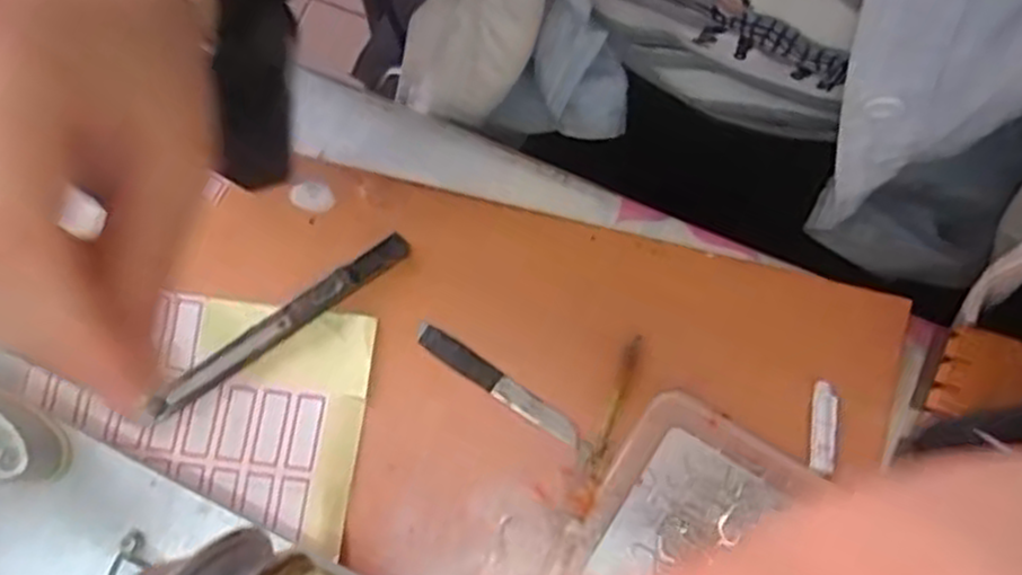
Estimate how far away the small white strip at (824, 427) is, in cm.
33.5
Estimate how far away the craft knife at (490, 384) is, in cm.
35.1
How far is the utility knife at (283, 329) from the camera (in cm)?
35.6
